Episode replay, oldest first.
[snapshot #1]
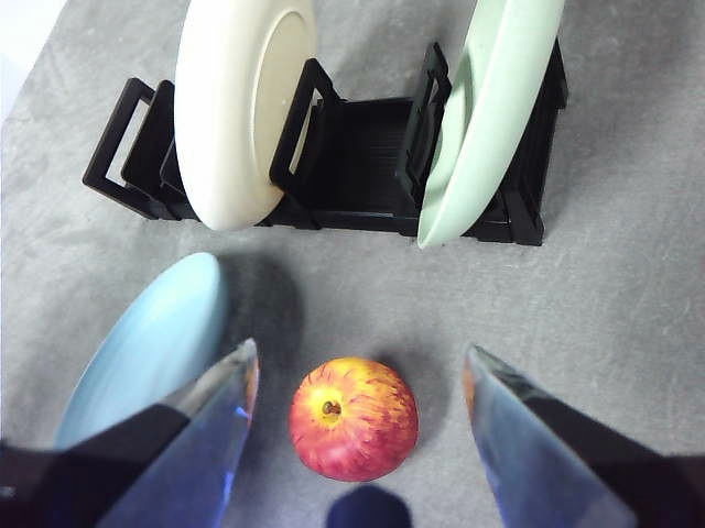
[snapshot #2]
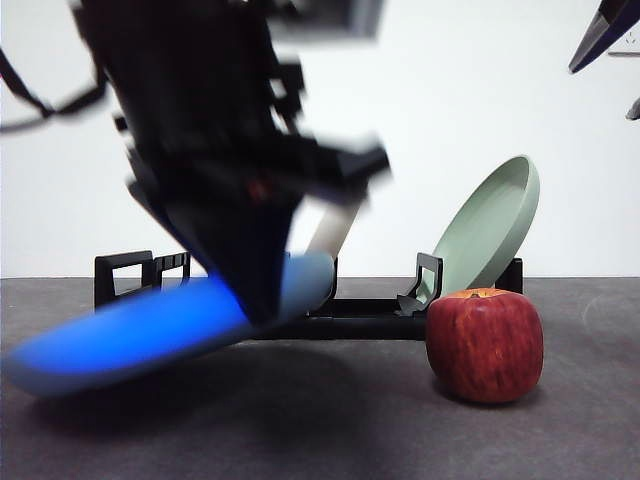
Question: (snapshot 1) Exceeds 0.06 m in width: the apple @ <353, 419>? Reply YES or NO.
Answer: YES

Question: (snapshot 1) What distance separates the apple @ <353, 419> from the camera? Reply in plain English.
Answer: 0.269 m from the camera.

